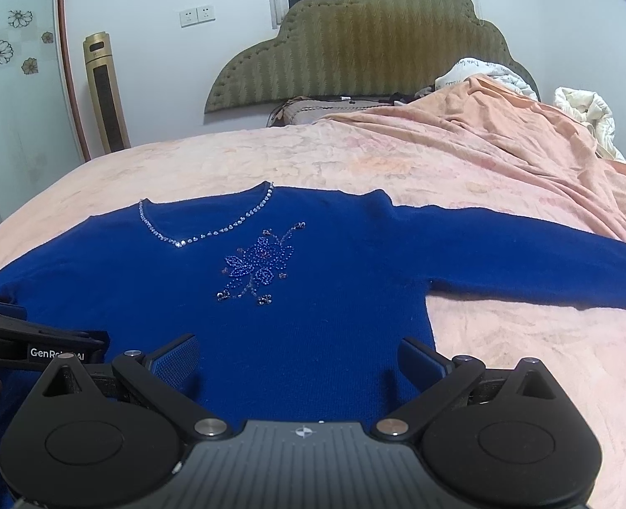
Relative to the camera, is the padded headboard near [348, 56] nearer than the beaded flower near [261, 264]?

no

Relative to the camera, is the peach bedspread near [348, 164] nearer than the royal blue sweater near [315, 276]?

no

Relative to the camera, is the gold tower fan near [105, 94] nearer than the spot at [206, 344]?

no

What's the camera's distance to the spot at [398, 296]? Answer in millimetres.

211 mm

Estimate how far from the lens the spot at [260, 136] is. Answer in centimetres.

64.3 cm

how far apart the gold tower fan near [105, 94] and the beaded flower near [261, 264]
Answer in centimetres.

133.6 cm

